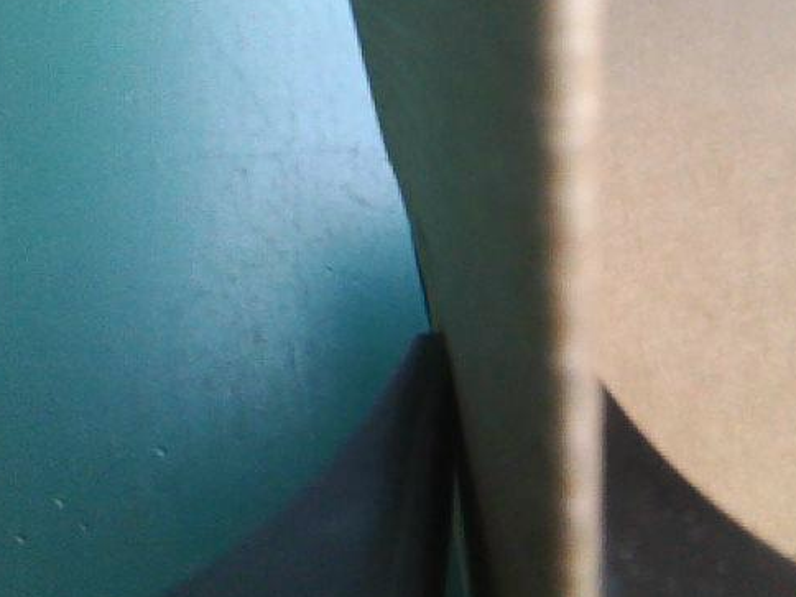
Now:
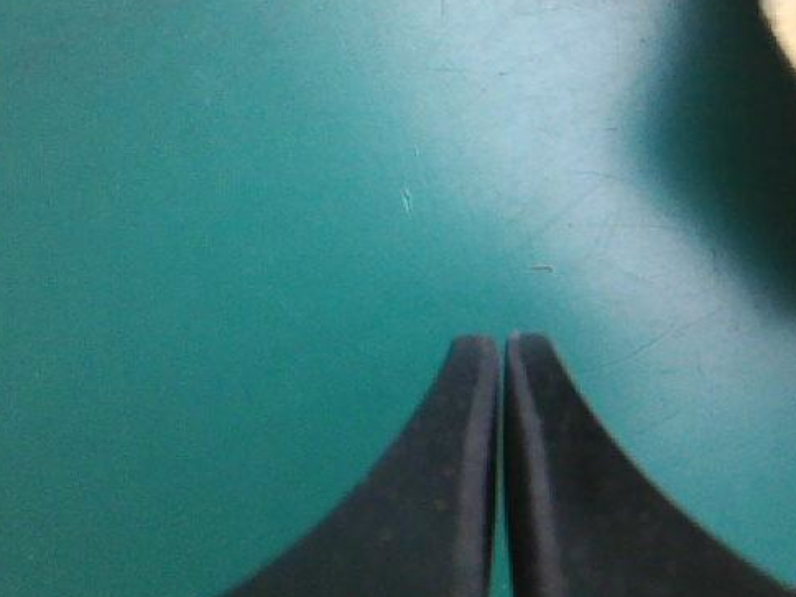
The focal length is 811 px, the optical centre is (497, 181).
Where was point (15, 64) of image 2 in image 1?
out of view
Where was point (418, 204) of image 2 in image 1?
out of view
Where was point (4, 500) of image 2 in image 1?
out of view
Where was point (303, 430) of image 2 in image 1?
out of view
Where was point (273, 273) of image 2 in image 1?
out of view
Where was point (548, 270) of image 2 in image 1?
out of view
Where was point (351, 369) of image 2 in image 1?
out of view
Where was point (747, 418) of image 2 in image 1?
out of view
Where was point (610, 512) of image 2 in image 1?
on the gripper
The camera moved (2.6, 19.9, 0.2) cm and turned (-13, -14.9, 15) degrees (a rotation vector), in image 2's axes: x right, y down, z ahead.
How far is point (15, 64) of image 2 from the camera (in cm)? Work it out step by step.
Same point in image 1: out of view, so can't triangulate
Estimated depth ~ 27.6 cm
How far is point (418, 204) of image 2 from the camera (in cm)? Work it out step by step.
Same point in image 1: out of view, so can't triangulate
Estimated depth ~ 27.3 cm
